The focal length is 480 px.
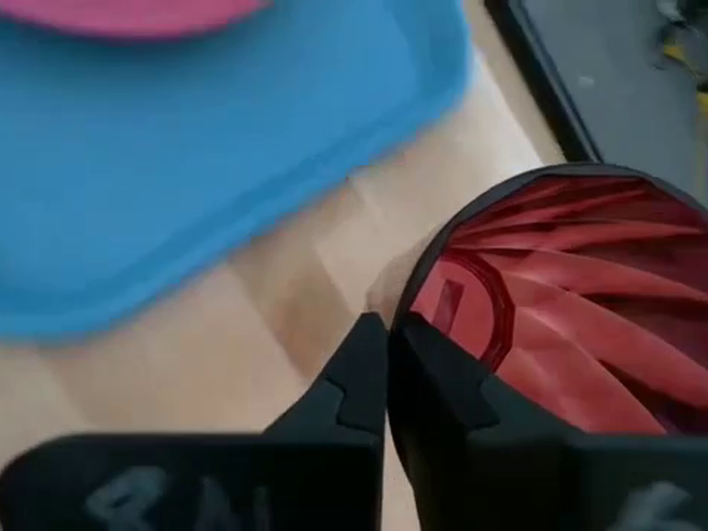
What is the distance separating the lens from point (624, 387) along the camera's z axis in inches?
5.66

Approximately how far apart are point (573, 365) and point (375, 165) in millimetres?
209

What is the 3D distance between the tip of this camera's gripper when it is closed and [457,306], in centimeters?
5.7

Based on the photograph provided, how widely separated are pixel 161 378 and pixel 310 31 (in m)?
0.236

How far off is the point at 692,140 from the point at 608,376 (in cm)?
175.9

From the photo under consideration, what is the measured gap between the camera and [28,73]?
9.03 inches

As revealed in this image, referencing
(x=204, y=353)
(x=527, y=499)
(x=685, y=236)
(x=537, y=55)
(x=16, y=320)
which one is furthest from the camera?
(x=537, y=55)

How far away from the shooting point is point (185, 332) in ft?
0.811

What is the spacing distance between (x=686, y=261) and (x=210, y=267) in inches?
8.35

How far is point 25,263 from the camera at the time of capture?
21.6 cm

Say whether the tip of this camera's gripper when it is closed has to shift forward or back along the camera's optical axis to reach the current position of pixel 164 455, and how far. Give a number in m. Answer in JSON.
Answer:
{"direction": "back", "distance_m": 0.076}

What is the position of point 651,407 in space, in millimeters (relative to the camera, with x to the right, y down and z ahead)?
(86, 41, 139)

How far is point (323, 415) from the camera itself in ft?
0.207

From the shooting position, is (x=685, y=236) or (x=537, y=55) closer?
(x=685, y=236)

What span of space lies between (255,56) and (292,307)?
155mm

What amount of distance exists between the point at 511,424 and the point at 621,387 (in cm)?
10.2

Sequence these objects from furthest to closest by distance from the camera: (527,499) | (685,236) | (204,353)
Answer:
1. (204,353)
2. (685,236)
3. (527,499)

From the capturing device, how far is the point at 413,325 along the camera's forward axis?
0.099m

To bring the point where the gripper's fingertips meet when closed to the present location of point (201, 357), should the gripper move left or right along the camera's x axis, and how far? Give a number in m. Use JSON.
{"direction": "left", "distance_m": 0.089}

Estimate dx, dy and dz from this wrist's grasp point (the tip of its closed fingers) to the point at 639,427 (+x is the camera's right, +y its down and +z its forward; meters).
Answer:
(0.074, 0.028, 0.030)

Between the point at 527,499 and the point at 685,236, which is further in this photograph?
the point at 685,236

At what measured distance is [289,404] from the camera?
267 mm

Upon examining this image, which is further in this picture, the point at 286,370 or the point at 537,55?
the point at 537,55

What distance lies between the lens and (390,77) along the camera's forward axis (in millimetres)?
344

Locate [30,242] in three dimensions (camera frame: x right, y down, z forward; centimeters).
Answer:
(-15.1, -1.1, 21.9)

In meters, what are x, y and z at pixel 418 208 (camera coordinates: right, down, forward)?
(0.045, -0.040, 0.340)

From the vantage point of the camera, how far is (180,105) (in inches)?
10.46
